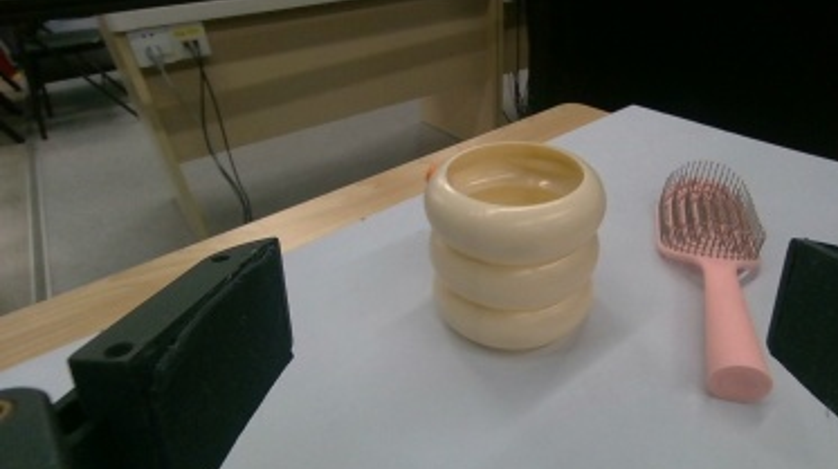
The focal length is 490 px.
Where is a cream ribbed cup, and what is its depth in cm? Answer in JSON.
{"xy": [502, 274], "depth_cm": 26.3}
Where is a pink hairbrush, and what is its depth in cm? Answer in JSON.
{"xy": [708, 225], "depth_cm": 37.2}
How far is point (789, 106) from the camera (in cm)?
73.9
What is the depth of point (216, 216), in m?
1.815
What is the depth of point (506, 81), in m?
1.955
